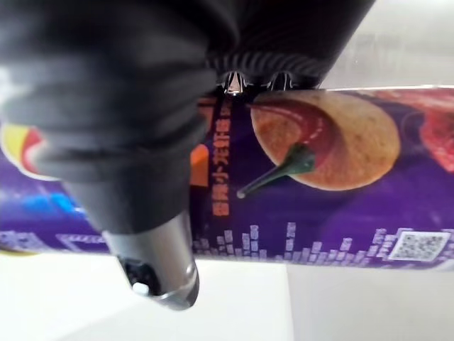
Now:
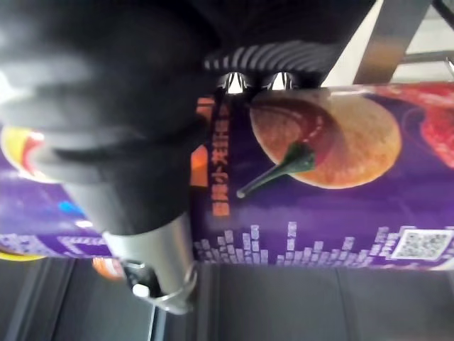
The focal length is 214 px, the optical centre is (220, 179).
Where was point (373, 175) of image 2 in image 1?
moved
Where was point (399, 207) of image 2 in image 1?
moved
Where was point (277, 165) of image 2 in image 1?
moved
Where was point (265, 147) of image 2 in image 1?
moved
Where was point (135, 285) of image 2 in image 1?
on the gripper
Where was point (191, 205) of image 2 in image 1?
on the gripper
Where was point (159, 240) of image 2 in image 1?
moved
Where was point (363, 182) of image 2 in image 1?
moved
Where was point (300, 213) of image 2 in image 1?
moved
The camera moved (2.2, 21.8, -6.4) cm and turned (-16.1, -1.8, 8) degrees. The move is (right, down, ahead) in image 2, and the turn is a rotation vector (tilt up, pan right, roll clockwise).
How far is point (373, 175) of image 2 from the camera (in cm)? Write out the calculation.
Match in image 1: it moved, so can't triangulate
Estimated depth: about 6.9 cm
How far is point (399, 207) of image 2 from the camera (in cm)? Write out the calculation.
Match in image 1: it moved, so can't triangulate
Estimated depth: about 6.8 cm
